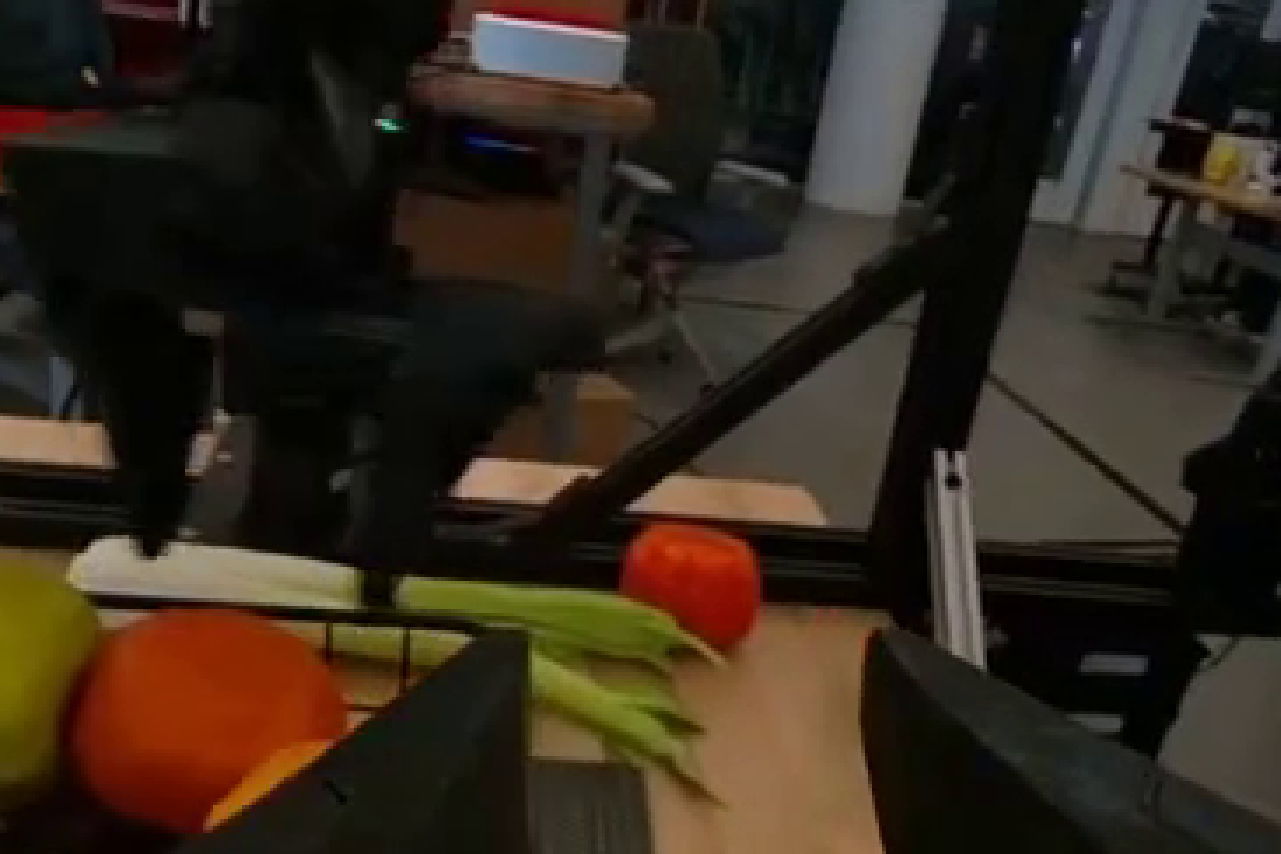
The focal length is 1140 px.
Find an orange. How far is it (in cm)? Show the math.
Position in the image: (187, 712)
Edge pixels: (79, 782), (296, 635)
Apparent size = √((296 - 79)² + (782 - 635)²) = 262 px
Physical size ≈ 6.9 cm
Distance from the camera = focal length · physical size / apparent size = 1140 · 6.9 / 262 = 30.0 cm
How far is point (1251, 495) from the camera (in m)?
0.70
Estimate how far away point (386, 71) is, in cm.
29.9
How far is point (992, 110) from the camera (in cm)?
58.1
